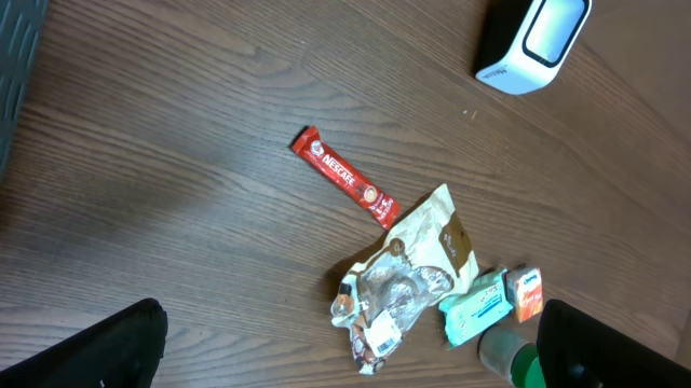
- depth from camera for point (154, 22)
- 11.9 inches.
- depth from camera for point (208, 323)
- 14.0 inches.
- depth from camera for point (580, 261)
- 24.6 inches.
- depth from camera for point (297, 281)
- 15.4 inches.
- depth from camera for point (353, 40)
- 15.1 inches.
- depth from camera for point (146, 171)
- 12.4 inches.
